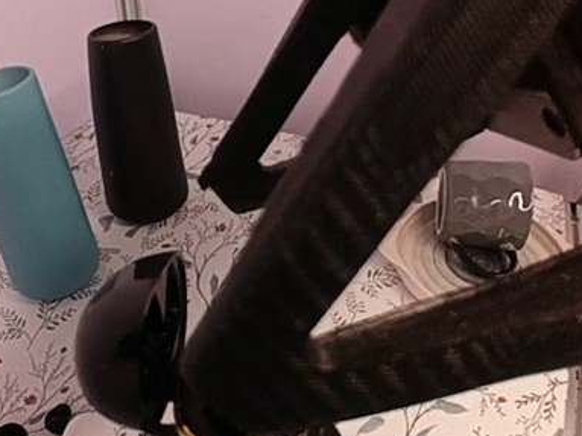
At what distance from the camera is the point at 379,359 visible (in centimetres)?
5.6

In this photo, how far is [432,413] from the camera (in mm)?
382

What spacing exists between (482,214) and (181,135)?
43.9 cm

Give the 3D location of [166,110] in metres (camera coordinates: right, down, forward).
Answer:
(-0.129, -0.112, 0.519)

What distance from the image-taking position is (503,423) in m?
0.372

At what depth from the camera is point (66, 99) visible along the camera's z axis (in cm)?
71.1

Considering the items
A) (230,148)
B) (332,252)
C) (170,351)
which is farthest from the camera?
(230,148)

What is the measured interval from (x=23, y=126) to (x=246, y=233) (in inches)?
10.41

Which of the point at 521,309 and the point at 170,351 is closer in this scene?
the point at 521,309

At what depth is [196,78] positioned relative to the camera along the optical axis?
31.99 inches

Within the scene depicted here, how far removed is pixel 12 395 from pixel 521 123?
16.70 inches

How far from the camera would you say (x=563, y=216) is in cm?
59.0

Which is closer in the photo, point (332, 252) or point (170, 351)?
point (332, 252)

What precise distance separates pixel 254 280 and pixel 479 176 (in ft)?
1.535

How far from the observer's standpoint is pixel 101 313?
0.080m

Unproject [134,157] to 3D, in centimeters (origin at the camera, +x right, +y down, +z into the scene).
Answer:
(-16.2, -6.2, 51.8)

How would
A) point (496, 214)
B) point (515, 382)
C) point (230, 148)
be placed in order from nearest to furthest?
1. point (230, 148)
2. point (515, 382)
3. point (496, 214)

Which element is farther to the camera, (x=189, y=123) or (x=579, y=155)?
(x=189, y=123)

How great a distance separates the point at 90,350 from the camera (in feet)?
0.242

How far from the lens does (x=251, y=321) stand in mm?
54

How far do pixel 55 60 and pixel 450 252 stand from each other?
23.00 inches

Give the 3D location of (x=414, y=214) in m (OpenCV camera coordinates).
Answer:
(0.136, -0.003, 0.563)

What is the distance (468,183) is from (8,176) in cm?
41.5
